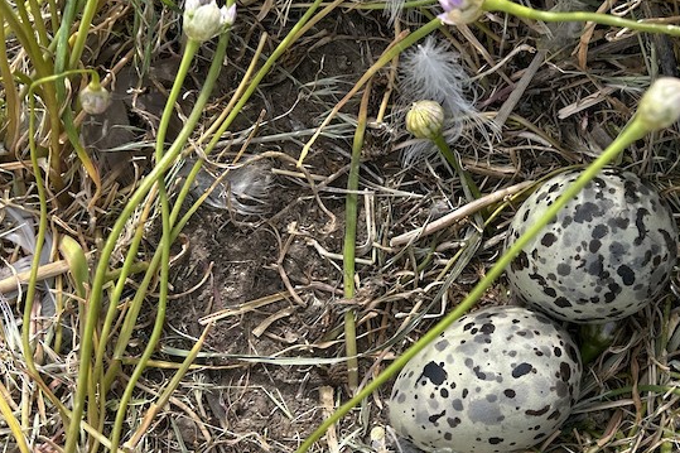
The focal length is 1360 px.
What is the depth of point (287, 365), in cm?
39.2
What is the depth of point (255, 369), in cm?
39.4
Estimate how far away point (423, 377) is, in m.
0.370
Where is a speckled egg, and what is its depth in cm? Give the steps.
Location: (487, 386)
Edge pixels: (389, 424), (577, 350)
Size in the image = sqrt((577 - 389)^2 + (424 - 350)^2) = 202 px
Physical size ≈ 5.4 cm
Depth = focal length * physical size / size in the image = 1360 * 5.4 / 202 = 36.4 cm
